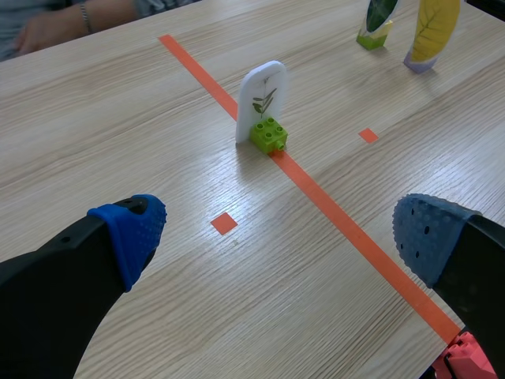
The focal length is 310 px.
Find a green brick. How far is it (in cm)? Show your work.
Pixel: (269, 136)
Opposite edges: (257, 124), (282, 149)
Apparent span = √((282 - 257)² + (149 - 124)²) = 35 px
True span ≈ 4.1 cm
Depth = focal length · true span / apparent span = 310 · 4.1 / 35 = 36.3 cm
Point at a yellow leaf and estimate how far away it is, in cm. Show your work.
Pixel: (437, 17)
Opposite edges: (416, 27), (451, 33)
Apparent span = √((451 - 416)² + (33 - 27)²) = 36 px
True span ≈ 4.8 cm
Depth = focal length · true span / apparent span = 310 · 4.8 / 36 = 41.3 cm
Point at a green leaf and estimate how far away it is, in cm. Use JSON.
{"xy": [384, 11], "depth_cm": 43.9}
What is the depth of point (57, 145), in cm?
35.7
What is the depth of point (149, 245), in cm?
10.3
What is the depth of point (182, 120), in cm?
38.6
